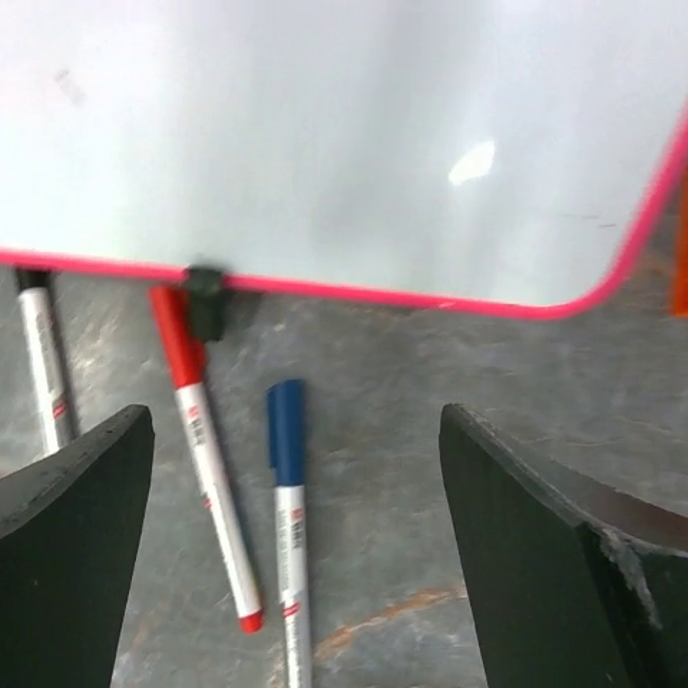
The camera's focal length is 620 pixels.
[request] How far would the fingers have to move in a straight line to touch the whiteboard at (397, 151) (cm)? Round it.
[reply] 9 cm.
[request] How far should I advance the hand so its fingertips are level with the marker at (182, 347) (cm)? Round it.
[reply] 7 cm.
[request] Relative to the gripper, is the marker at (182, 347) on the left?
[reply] Yes.
